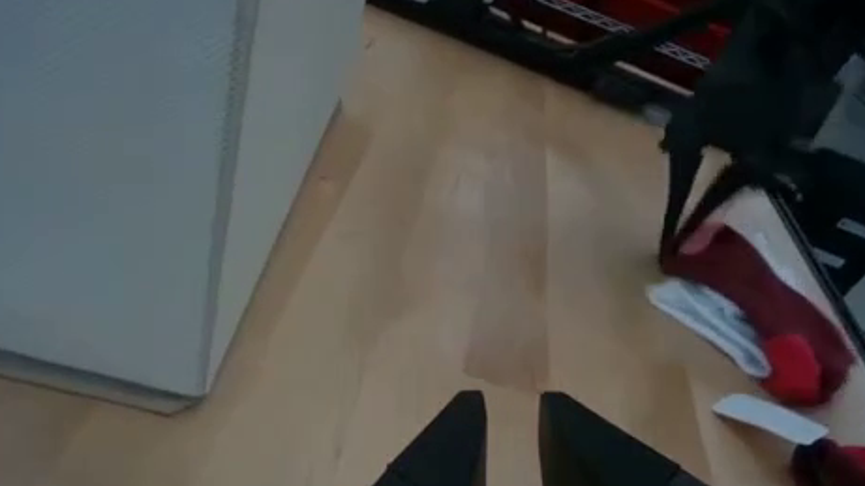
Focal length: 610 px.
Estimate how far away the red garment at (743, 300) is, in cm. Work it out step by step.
Actual size ≈ 13.0 cm
Edge pixels: (685, 242), (834, 391)
Apparent size = sqrt((834 - 685)^2 + (391 - 242)^2) = 211 px
Depth = focal length * actual size / apparent size = 610 * 13.0 / 211 = 37.6 cm
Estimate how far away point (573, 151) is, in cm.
50.8
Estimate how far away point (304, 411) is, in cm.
23.3
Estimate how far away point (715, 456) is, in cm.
29.8
